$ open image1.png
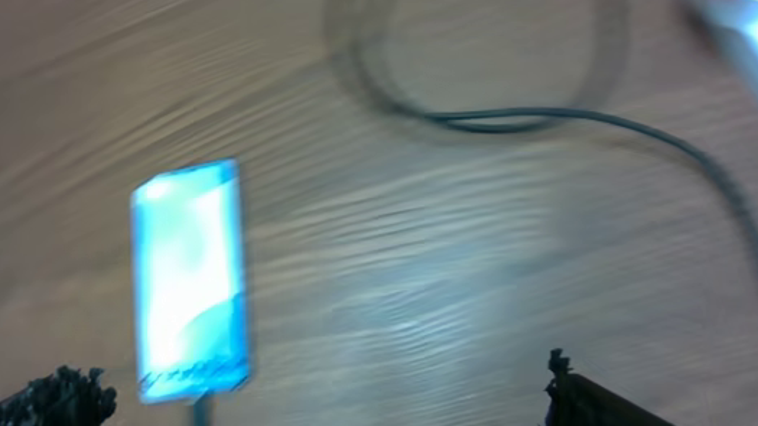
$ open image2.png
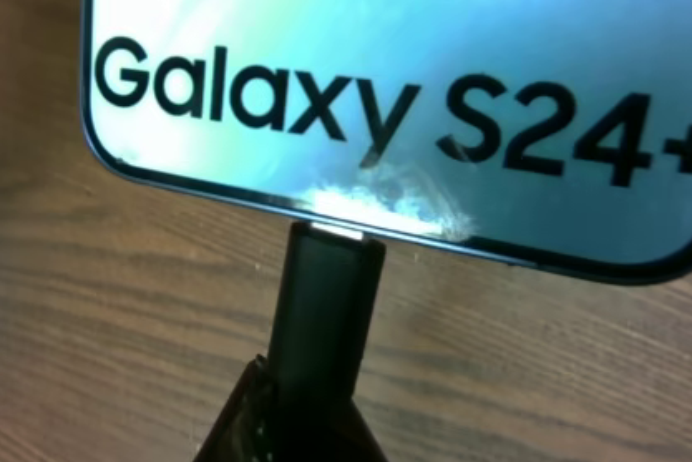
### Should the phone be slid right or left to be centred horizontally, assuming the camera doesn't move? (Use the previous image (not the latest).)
Right.

